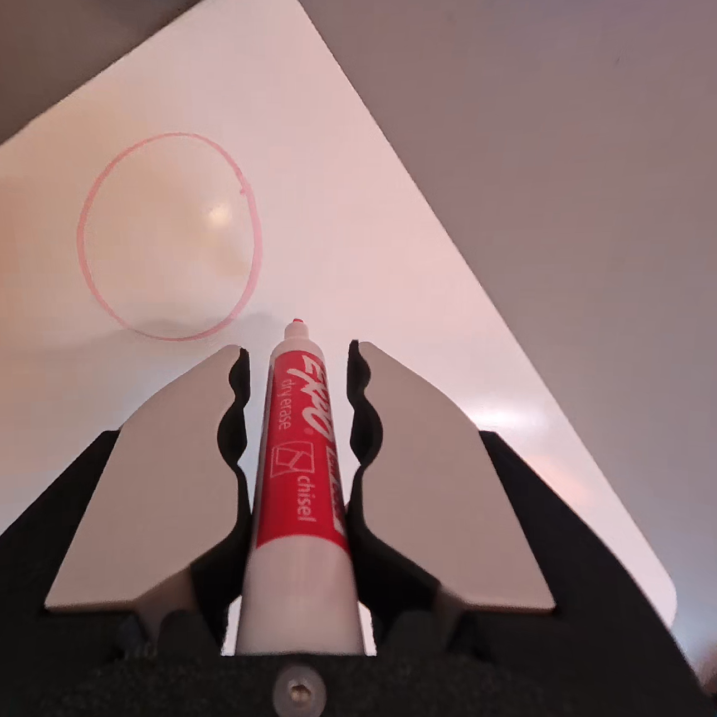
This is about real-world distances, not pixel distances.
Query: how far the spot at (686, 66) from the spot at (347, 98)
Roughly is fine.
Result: 14 centimetres
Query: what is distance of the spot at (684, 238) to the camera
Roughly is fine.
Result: 21 centimetres
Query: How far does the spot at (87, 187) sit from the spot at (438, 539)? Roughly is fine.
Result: 17 centimetres
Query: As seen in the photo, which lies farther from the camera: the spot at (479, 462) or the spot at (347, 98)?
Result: the spot at (347, 98)
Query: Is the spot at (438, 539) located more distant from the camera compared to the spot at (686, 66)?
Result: no
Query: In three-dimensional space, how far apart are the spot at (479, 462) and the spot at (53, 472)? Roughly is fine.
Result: 16 centimetres
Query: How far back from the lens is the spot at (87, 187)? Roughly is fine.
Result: 16 centimetres
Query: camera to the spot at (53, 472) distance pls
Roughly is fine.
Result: 16 centimetres
